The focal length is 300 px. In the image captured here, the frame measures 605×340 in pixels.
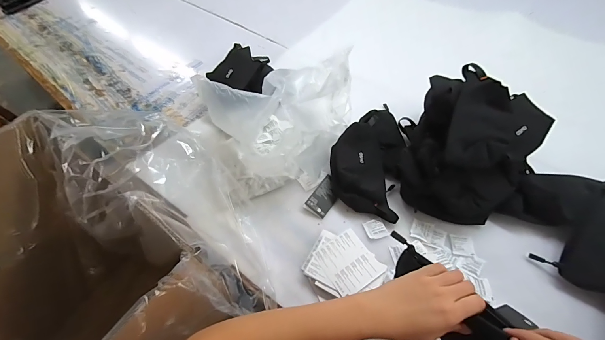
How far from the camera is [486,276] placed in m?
0.526

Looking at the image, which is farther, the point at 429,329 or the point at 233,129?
the point at 233,129

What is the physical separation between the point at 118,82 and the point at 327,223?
83.0 cm

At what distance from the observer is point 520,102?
59.7cm

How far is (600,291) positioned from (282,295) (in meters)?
0.526

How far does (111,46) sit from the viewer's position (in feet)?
3.651

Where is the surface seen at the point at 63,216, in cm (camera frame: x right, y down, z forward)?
(-50.9, 10.0, 62.9)

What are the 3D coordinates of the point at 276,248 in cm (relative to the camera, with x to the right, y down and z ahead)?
(-5.1, 15.6, 58.9)

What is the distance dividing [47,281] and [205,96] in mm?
520

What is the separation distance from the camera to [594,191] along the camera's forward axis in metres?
0.560

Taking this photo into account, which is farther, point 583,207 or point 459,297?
point 583,207

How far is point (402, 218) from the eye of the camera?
599 mm

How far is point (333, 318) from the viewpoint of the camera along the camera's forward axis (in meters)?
0.350

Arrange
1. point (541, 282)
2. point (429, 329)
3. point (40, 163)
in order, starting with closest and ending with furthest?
1. point (429, 329)
2. point (541, 282)
3. point (40, 163)

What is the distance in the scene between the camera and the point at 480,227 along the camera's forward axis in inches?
22.71

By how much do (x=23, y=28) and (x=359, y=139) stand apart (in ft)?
4.981

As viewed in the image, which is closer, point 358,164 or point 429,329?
point 429,329

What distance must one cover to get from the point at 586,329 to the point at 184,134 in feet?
2.493

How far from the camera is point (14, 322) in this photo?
62.0 centimetres

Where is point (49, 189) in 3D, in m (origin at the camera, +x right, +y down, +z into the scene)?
(-0.517, 0.041, 0.604)

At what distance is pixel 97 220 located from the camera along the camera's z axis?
53.7cm

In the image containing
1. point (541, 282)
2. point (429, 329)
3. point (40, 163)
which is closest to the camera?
point (429, 329)

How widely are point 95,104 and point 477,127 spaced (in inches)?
39.77
